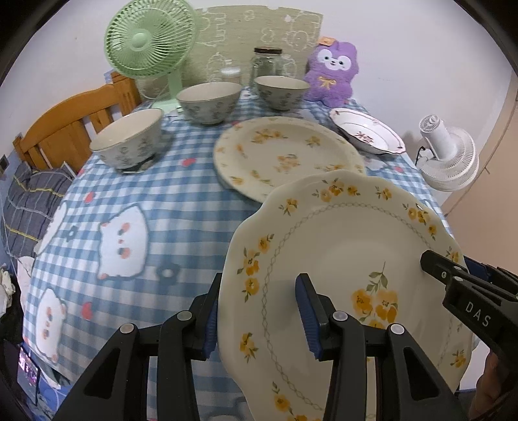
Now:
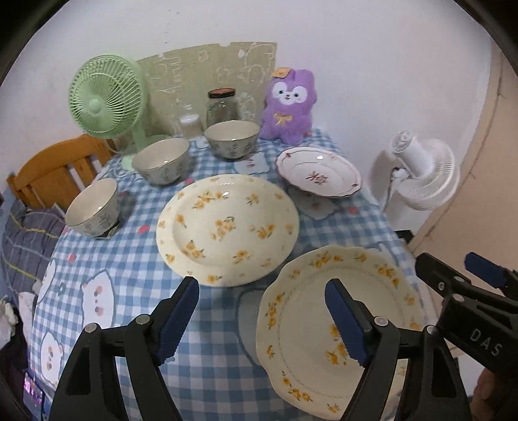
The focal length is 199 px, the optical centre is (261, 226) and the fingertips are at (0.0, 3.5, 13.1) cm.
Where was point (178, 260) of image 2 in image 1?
[249, 183]
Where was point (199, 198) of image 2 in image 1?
[257, 133]
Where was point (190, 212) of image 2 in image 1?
[249, 145]
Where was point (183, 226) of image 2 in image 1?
[243, 156]
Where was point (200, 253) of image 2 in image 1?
[266, 182]
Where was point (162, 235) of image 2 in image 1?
[223, 159]
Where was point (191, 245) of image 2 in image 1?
[255, 174]
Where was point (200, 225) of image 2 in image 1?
[262, 158]
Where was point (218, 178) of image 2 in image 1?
[276, 118]
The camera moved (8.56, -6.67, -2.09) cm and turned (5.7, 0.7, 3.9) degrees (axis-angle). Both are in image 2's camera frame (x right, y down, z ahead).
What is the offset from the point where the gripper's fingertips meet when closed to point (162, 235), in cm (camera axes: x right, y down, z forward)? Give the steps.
Match in image 1: (223, 159)
Lens distortion: too large to triangulate
Depth ≈ 25.4 cm
Right of the camera ≈ -13.8 cm
Down from the camera ≈ 1.3 cm
From the fingertips = (right, down, depth) − fingertips = (-13.8, 1.3, 25.4) − (0.0, 3.5, 13.1) = (-13.8, -2.2, 12.3) cm
If I closed now, would that point be between the fingertips? no
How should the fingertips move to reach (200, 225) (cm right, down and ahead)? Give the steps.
Match in image 1: (262, 158)
Lens distortion: small
Without the rotation = (262, 158) rotated by (-5.7, -0.7, -3.9) degrees = (256, 180)
Shift in x = 256 − 200 = 56 px
Pixels from centre = 256 − 261 = -5 px
Depth = (focal length × move right − pixels from centre × move ahead) / shift = (199 × 8.56 − (-5) × (-2.09)) / 56 = (1703.44 − 10.45) / 56 = 1692.99 / 56 = 30.2 cm
Right of the camera ≈ -9.5 cm
Down from the camera ≈ -0.2 cm
From the fingertips = (right, down, depth) − fingertips = (-9.5, -0.2, 30.2) − (0.0, 3.5, 13.1) = (-9.5, -3.7, 17.1) cm
If I closed now, would that point be between the fingertips? no
